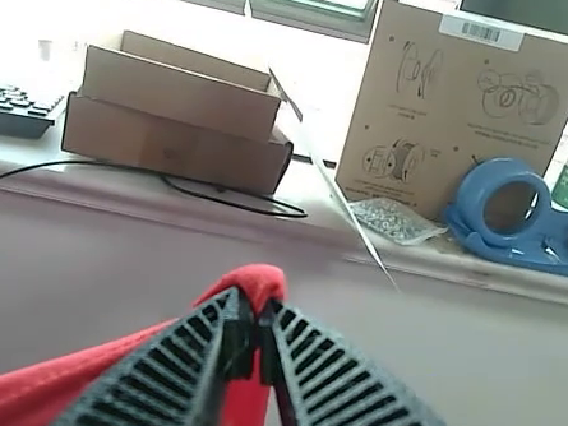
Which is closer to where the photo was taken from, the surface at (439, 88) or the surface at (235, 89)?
The surface at (235, 89), I think.
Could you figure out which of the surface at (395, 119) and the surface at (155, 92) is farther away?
I'd go with the surface at (395, 119).
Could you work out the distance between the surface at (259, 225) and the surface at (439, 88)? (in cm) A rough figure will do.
That's roughly 22 centimeters.
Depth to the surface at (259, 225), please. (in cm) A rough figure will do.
Close to 53 centimeters.
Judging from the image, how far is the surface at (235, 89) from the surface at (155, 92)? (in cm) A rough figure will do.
Straight line: 6 centimeters.
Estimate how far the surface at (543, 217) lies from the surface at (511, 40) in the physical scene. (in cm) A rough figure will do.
roughly 17 centimeters
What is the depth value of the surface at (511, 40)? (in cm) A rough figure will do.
It's about 55 centimeters away.
